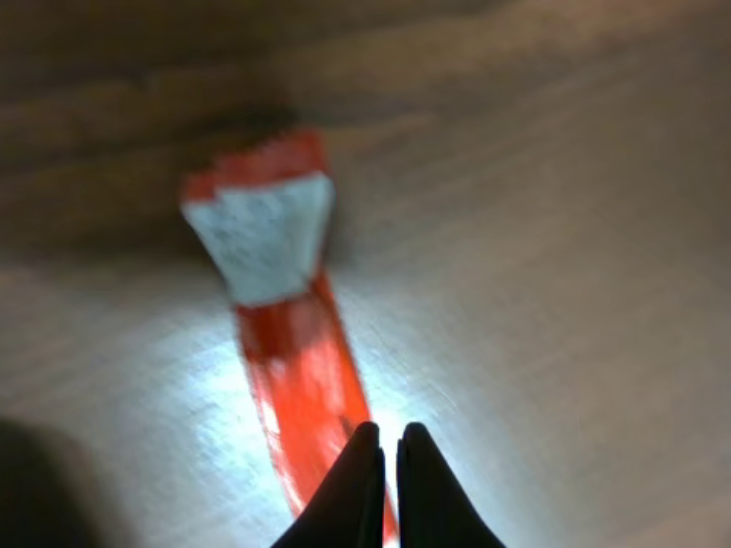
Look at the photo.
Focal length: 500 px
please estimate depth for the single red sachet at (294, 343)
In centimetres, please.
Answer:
13.0cm
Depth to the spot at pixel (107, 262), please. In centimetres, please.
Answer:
11.7cm
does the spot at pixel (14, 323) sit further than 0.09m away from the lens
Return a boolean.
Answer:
True
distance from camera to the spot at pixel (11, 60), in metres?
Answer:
0.103m
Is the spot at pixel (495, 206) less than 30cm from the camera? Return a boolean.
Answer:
True
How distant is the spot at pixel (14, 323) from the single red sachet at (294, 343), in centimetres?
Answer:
6.4cm
